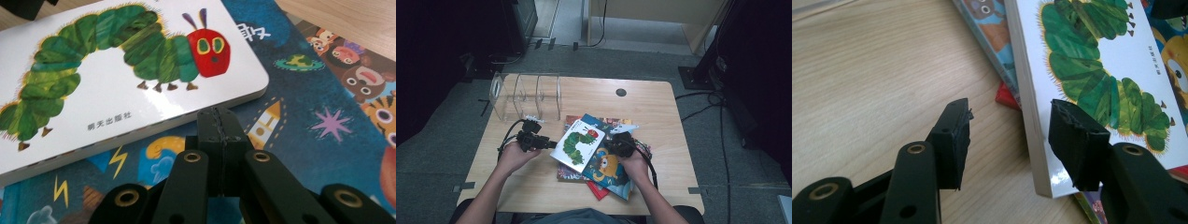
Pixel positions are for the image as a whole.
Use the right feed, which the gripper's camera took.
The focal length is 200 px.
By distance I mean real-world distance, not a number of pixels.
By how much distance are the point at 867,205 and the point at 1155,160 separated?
3.53 inches

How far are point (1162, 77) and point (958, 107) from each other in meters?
0.17

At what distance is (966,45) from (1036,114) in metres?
0.09

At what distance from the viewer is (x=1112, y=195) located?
6.6cm

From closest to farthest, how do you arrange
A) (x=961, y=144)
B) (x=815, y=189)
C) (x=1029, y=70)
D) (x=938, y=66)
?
1. (x=815, y=189)
2. (x=961, y=144)
3. (x=1029, y=70)
4. (x=938, y=66)

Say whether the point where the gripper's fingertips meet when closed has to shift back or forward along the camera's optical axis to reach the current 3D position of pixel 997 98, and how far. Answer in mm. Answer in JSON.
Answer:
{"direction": "forward", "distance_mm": 41}

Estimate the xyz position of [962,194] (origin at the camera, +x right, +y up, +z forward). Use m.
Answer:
(-0.018, -0.054, 0.133)

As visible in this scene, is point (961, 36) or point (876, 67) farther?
point (961, 36)

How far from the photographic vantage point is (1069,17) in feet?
0.47

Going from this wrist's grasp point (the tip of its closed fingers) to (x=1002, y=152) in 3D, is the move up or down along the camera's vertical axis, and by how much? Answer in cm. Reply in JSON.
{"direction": "down", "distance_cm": 2.8}

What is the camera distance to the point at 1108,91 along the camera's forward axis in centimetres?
13.8

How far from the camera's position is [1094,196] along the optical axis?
142 millimetres

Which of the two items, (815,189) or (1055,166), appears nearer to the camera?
(815,189)

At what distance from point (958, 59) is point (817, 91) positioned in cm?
9.0

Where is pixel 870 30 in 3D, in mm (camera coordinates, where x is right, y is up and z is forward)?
(-81, 56, 137)

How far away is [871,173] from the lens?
0.12m

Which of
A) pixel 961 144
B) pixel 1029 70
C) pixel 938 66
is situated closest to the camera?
pixel 961 144

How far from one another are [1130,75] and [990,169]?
0.12 m

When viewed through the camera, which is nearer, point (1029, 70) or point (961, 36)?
point (1029, 70)

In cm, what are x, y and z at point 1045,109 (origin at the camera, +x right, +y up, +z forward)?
(2.9, 0.2, 10.6)

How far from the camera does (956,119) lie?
8.1 cm

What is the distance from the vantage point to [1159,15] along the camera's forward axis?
0.20m

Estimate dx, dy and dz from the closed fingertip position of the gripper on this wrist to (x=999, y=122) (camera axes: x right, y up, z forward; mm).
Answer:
(-2, -6, 42)

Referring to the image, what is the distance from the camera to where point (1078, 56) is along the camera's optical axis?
13.7cm

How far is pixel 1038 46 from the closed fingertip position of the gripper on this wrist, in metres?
0.05

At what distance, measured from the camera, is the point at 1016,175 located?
0.488 feet
